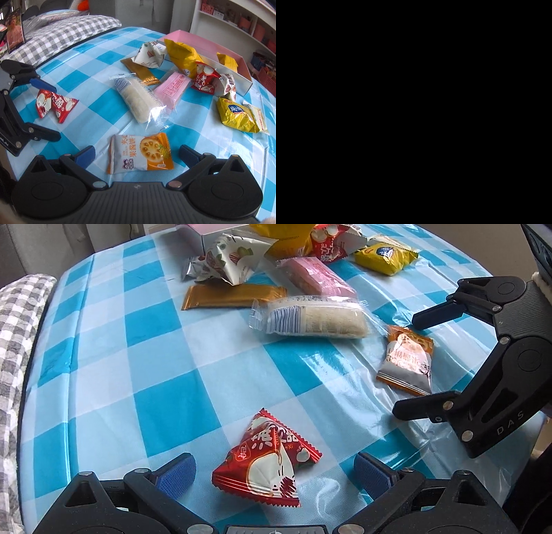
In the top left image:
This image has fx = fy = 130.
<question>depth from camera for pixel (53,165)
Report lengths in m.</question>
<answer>About 0.073 metres from the camera.</answer>
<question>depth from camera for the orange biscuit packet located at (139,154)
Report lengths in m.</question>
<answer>About 0.139 metres from the camera.</answer>
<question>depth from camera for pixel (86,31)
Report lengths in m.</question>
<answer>About 0.330 metres from the camera.</answer>
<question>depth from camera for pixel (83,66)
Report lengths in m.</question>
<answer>About 0.258 metres from the camera.</answer>
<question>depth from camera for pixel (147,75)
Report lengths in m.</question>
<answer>About 0.237 metres from the camera.</answer>
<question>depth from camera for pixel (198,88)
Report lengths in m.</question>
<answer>About 0.218 metres from the camera.</answer>
